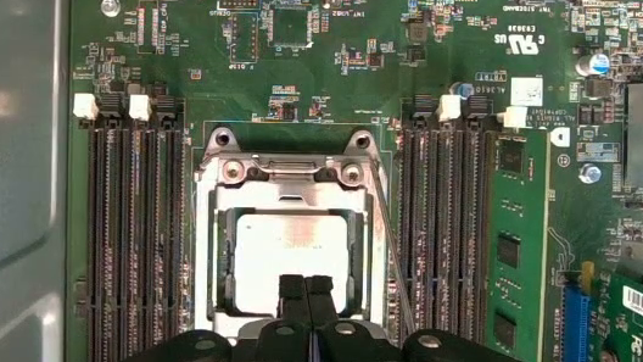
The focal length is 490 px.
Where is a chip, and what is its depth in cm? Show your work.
Pixel: (508, 246)
Edge pixels: (507, 264), (509, 235)
Span in pixels = √((509 − 507)² + (264 − 235)²) = 29 px
Physical span ≈ 1.1 cm
Depth = focal length × physical span ÷ span in pixels = 490 × 1.1 ÷ 29 = 18.6 cm
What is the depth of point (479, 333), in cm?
19.1
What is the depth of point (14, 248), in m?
0.160
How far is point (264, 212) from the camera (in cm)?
18.7
